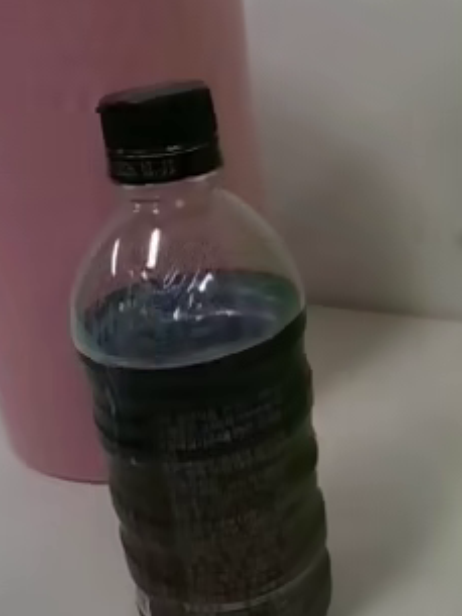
From the lens, the spot at pixel (x=414, y=505) is about 13 inches away.
Going straight from the spot at pixel (x=130, y=406) to the spot at pixel (x=416, y=566) covers 6 inches.
Of the spot at pixel (x=279, y=148) and the spot at pixel (x=21, y=37), the one nearer the lens is the spot at pixel (x=21, y=37).
From the viewpoint of this photo, the spot at pixel (x=130, y=406) is 9 inches away.
Looking at the spot at pixel (x=416, y=566) and the spot at pixel (x=458, y=150), the camera sits closer to the spot at pixel (x=416, y=566).
